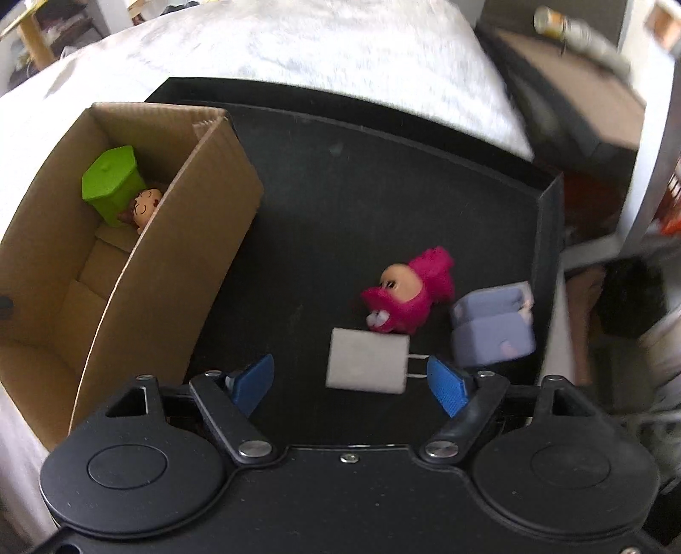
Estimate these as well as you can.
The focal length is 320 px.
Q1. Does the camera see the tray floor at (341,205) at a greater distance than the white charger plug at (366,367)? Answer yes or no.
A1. Yes

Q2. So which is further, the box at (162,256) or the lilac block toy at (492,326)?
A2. The lilac block toy

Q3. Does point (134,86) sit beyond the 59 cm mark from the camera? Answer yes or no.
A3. No

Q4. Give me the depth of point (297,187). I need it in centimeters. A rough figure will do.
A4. ~23 cm

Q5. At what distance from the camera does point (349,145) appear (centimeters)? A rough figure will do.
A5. ~24 cm

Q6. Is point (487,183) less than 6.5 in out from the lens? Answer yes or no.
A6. No

